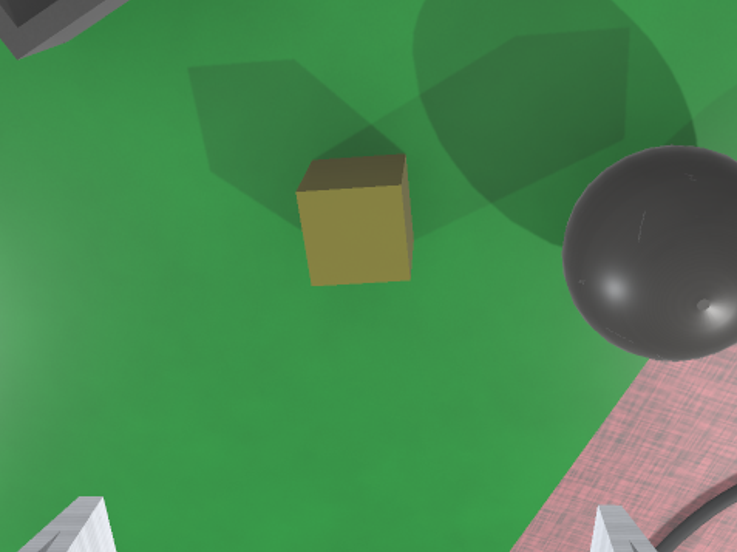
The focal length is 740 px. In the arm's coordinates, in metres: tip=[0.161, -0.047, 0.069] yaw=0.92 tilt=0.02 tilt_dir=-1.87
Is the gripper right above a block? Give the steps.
Block: at (357, 220)
Where the gripper would land: (396, 226)
Error right in the image ≈ -0.013 m
Error up in the image ≈ 0.002 m
Image right, in the arm's axes = (cos(yaw), sin(yaw)) = (cos(0.92), sin(0.92)) = (0.606, 0.796)
Image up, in the arm's axes = (-sin(yaw), cos(yaw)) = (-0.796, 0.606)
Move = error right × image right + error up × image up = -0.013 × (0.606, 0.796) + 0.002 × (-0.796, 0.606) = (-0.009, -0.009) m
Goal = tip + move = (0.161, -0.047) + (-0.009, -0.009) = (0.152, -0.056) m
Length of the move = √((-0.009)² + (-0.009)²) = 0.013 m
Lined up (within 0.02 m)? 0.013 < 0.02, so yes
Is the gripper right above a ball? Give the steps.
Ball: at (675, 252)
Where the gripper would land: (396, 226)
Error right in the image ≈ 0.077 m
Error up in the image ≈ 0.008 m (measured in the arm's xy plane; from this camera angle, the point appears below the landing spot)
Image right, in the arm's axes = (cos(yaw), sin(yaw)) = (cos(0.92), sin(0.92)) = (0.606, 0.796)
Image up, in the arm's axes = (-sin(yaw), cos(yaw)) = (-0.796, 0.606)
Move = error right × image right + error up × image up = 0.077 × (0.606, 0.796) + 0.008 × (-0.796, 0.606) = (0.040, 0.066) m
Goal = tip + move = (0.161, -0.047) + (0.040, 0.066) = (0.201, 0.019) m
Length of the move = √(0.040² + 0.066²) = 0.077 m
Lined up (within 0.02 m)? 0.077 ≥ 0.02, so no
